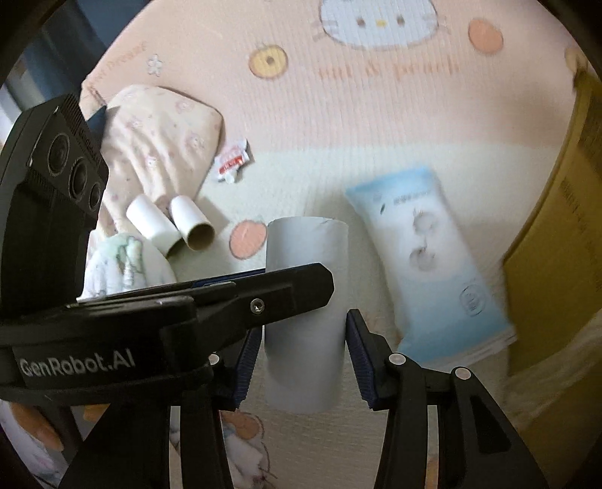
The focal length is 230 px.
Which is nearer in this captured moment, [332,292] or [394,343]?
[332,292]

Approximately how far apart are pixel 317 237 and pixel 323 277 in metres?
0.018

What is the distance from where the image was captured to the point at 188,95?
32.9 centimetres

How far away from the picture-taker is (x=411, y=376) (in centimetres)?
6.6

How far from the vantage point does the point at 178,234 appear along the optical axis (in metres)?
0.292

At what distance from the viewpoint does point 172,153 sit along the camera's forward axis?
12.50 inches

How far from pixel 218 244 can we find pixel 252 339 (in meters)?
0.219

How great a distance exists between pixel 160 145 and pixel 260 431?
1.402 feet

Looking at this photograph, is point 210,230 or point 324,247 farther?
point 210,230

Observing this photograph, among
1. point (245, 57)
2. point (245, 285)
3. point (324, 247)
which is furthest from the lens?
point (245, 57)

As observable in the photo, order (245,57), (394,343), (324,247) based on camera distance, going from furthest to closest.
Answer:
(245,57) → (394,343) → (324,247)

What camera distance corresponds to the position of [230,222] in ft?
0.991

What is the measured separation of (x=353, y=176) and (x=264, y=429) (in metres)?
0.297

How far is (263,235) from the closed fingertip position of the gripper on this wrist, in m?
0.159

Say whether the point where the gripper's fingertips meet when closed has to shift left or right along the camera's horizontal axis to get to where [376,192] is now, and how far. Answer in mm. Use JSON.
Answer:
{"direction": "right", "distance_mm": 79}

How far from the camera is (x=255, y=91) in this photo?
30.5cm

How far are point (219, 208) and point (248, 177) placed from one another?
6.4 centimetres

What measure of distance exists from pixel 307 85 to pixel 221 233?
24.8 centimetres

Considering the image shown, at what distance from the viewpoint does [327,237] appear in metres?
0.104

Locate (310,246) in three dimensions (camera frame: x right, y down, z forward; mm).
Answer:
(4, -2, 103)

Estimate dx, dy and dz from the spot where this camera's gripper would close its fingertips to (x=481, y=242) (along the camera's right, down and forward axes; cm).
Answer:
(18.9, -4.4, 6.1)

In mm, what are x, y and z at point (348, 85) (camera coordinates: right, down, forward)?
(66, -227, 257)

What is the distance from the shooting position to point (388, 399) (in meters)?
0.063

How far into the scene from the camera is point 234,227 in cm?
29.6

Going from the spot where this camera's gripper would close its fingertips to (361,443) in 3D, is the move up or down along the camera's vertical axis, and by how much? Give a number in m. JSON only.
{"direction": "down", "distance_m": 0.126}

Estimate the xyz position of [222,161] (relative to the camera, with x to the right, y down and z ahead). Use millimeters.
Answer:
(-135, -154, 365)

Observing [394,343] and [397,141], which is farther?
[397,141]
